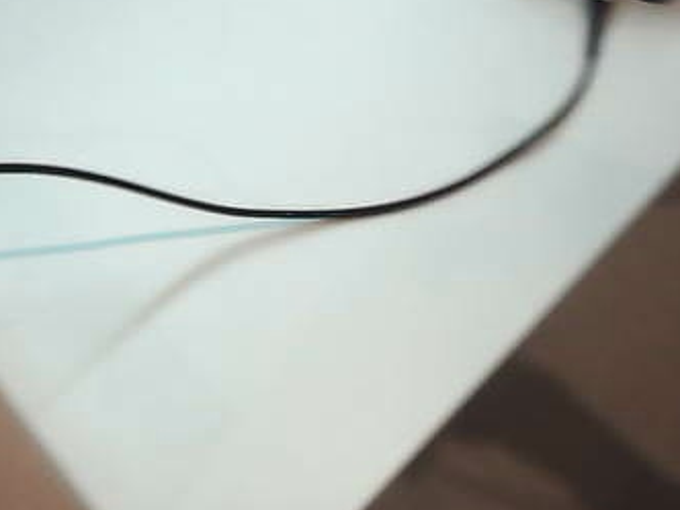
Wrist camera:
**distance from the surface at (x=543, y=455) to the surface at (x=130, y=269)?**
~83.7 centimeters.

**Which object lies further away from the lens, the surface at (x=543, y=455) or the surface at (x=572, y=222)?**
The surface at (x=543, y=455).

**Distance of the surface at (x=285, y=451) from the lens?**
~33.3 centimeters.

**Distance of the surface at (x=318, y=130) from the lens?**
~39.0 centimeters.

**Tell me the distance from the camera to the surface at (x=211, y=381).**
~34.1 centimeters.

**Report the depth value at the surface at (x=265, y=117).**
~38.9 centimeters.

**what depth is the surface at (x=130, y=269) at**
~35.6 centimeters.

